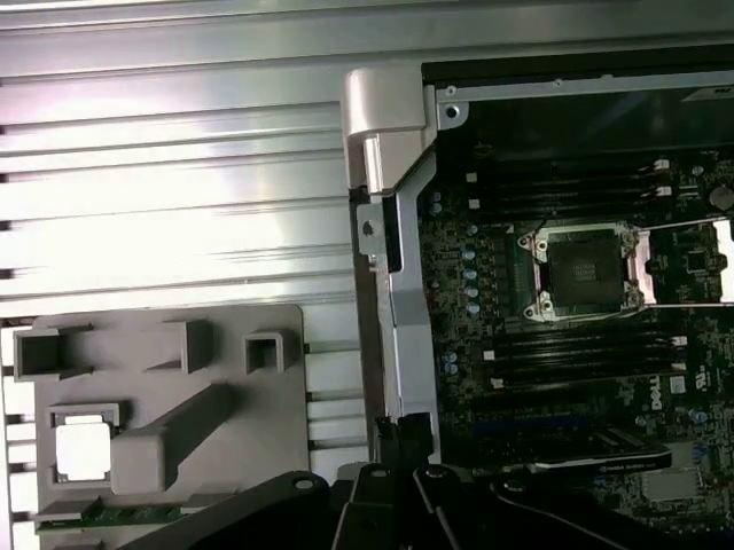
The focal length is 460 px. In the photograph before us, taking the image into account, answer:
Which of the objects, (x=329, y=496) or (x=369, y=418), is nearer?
(x=329, y=496)

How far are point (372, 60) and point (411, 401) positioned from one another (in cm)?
29.4

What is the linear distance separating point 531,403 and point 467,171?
7.37 inches

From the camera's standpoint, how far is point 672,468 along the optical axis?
0.349 m

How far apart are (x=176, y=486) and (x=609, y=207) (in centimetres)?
41.1

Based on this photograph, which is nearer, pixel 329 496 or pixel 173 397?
pixel 329 496

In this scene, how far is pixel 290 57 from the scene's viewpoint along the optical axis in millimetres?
375

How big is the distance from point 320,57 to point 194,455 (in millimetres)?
341

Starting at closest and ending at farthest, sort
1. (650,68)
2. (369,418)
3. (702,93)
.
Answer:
(650,68), (702,93), (369,418)

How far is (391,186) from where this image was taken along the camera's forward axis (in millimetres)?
208

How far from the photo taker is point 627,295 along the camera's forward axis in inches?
13.91

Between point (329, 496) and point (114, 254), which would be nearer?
point (329, 496)

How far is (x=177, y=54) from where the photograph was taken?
0.375m

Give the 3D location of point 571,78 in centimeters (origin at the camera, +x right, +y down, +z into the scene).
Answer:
(9.6, -9.5, 20.8)

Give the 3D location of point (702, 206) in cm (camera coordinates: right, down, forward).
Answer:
(27.0, -6.2, 35.9)

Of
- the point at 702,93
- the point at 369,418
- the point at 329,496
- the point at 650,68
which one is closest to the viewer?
the point at 329,496

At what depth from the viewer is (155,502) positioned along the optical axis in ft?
1.187

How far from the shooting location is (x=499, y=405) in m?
0.353

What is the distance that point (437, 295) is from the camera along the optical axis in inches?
13.92

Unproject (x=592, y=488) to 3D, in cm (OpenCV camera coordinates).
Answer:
(17.8, 16.0, 35.1)

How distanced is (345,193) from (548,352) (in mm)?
205

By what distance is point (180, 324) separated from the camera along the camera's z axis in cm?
32.9

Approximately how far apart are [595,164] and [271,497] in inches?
14.06
